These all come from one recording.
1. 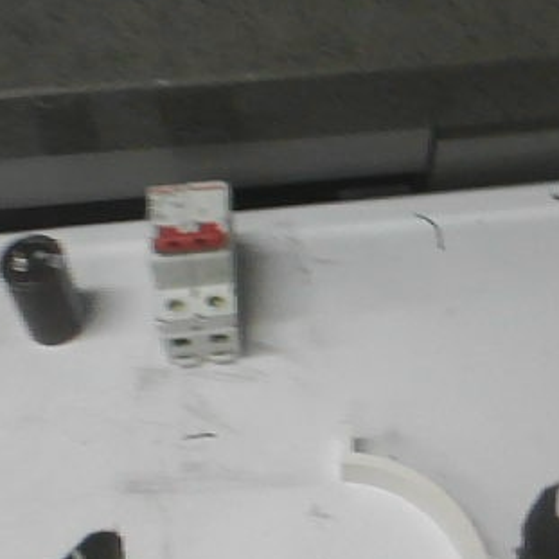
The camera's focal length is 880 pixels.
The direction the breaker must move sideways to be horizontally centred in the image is right.
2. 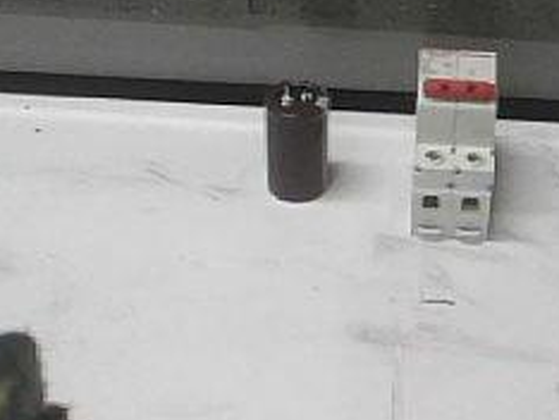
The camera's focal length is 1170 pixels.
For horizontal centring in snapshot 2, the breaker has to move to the left.
